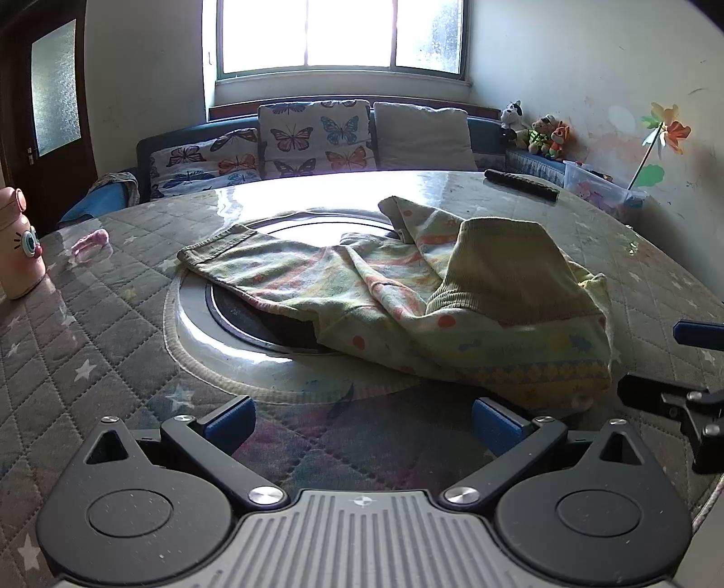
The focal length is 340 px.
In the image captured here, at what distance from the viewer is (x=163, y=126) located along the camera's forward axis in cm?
145.5

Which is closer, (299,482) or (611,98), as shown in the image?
(299,482)

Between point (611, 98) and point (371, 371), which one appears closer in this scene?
point (371, 371)

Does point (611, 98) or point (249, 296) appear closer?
point (249, 296)

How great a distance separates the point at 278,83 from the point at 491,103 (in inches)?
65.57

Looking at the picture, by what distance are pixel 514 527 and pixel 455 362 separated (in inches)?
5.49

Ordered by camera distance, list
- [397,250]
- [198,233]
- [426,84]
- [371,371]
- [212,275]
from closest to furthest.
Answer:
[371,371], [212,275], [397,250], [198,233], [426,84]

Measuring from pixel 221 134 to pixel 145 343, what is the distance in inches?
68.65

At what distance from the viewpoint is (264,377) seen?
21.3 centimetres

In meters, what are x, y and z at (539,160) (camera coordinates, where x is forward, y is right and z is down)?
(1.667, 1.051, -0.949)

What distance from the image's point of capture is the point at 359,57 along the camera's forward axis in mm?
2116

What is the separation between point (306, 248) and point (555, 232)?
0.358 meters

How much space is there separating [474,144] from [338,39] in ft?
4.702

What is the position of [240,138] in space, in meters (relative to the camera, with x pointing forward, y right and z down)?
(1.505, -0.653, -0.948)

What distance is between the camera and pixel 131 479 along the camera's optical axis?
55mm

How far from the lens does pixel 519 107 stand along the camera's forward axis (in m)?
1.827

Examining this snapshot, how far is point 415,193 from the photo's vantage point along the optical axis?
518 millimetres

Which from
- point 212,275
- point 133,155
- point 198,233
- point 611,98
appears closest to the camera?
point 212,275

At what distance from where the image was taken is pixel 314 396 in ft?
0.662

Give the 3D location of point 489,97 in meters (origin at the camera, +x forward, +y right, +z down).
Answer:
(2.155, 1.012, -1.779)

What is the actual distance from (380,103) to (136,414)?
76.29 inches

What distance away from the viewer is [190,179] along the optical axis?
4.623 feet

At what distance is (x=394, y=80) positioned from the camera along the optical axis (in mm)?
2186
